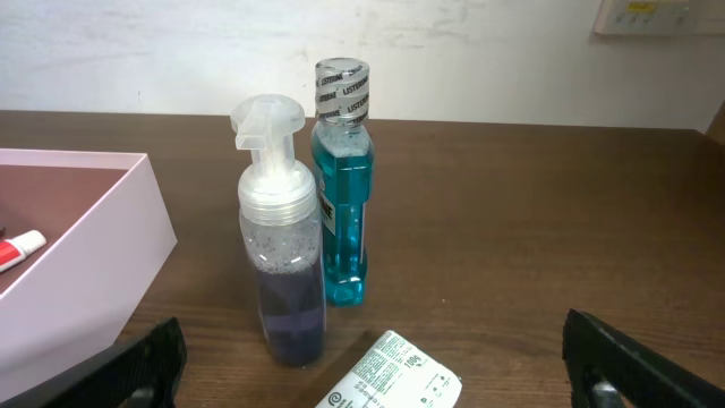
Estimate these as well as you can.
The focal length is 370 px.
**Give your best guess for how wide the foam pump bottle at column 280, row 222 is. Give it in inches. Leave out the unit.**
1.6

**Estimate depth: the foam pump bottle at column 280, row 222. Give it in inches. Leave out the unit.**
7.3

